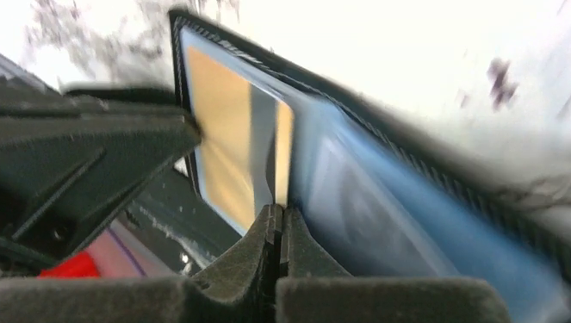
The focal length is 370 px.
Looking at this photo, what's the depth of the spot at x=535, y=7? Approximately 66 millimetres.
Is the spot at x=254, y=96 in front of the spot at x=419, y=218, as seen from the camera? No.
Say the depth of the spot at x=288, y=141. Approximately 128 millimetres.
How far is the spot at x=110, y=190 to the spot at x=288, y=141? Approximately 82 millimetres.
How much farther into the scene does the spot at x=114, y=25 lie than the spot at x=327, y=197? Approximately 55 millimetres.
Estimate the distance from the camera to the spot at x=110, y=190. Approximately 157 millimetres.
